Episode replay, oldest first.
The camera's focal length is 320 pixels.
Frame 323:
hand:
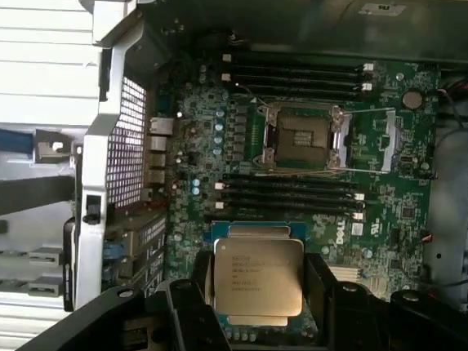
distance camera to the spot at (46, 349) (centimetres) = 7.1
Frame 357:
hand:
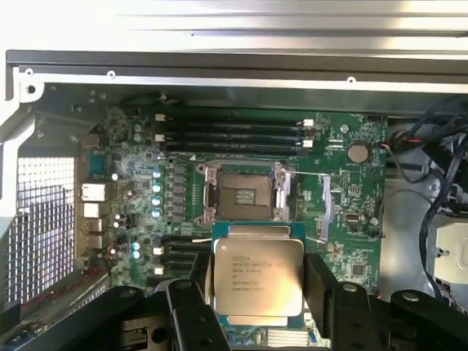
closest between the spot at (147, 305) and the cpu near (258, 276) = spot at (147, 305)
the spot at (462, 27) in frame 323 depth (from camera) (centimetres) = 25.0
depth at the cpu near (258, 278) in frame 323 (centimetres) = 13.7
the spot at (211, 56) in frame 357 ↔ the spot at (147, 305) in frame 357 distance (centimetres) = 13.8
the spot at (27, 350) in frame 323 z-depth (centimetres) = 7.0
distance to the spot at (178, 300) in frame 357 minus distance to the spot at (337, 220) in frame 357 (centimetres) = -24.2
